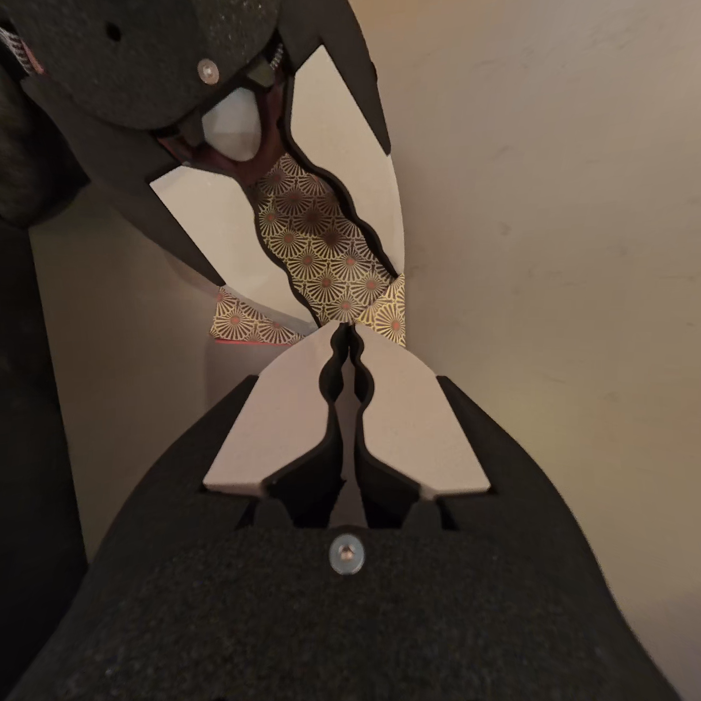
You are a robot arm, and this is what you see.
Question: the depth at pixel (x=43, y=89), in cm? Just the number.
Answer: 8.2

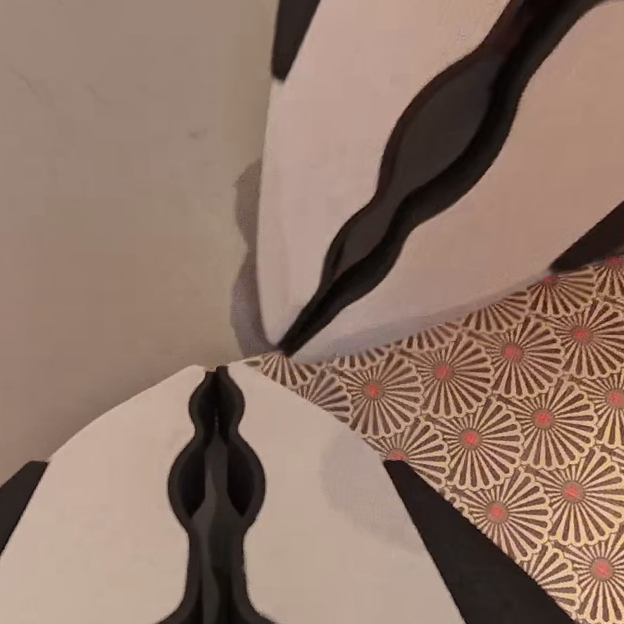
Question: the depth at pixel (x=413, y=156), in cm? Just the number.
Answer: 17.6

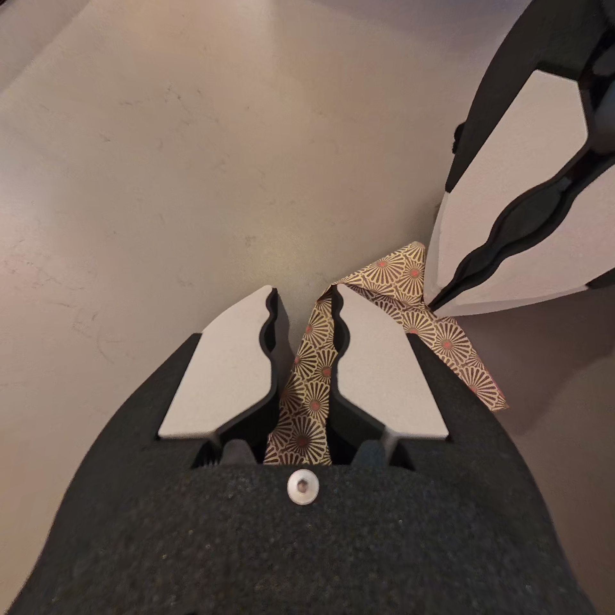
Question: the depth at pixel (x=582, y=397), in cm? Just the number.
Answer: 13.2

